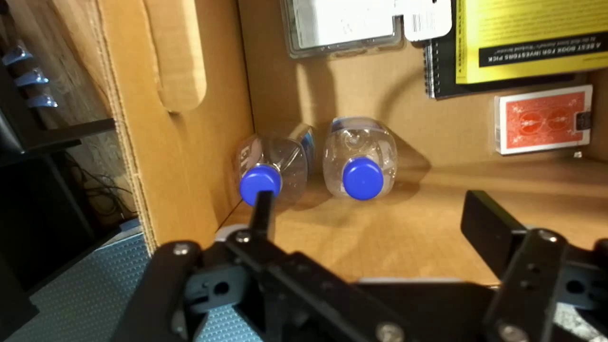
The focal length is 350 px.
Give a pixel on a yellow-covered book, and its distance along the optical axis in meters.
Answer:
[532, 38], 0.344 meters

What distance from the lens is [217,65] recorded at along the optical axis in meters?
0.33

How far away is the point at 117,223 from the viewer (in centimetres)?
147.6

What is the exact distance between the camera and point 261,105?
43.4cm

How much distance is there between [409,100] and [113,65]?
1.059 ft

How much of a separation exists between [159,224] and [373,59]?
30.6cm

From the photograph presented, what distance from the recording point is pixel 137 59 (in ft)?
0.66

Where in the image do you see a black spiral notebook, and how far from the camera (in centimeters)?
(445, 69), 38.7 centimeters

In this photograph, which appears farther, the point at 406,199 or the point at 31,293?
the point at 31,293

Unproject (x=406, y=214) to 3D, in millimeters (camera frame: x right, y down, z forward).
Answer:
(85, 36, 293)

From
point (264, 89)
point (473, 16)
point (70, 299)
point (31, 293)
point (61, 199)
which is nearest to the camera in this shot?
point (473, 16)

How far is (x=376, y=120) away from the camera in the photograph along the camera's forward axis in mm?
416

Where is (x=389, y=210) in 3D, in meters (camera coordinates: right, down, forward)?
(0.073, 0.034, 0.307)

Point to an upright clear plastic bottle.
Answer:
[360, 151]

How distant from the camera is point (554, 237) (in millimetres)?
116

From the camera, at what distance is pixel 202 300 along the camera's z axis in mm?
113

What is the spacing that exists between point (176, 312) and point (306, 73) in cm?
36.9

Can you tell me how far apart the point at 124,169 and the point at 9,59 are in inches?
21.26

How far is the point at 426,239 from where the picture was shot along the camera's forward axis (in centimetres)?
24.5

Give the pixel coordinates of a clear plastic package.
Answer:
(342, 24)

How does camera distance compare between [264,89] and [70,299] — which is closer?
[264,89]
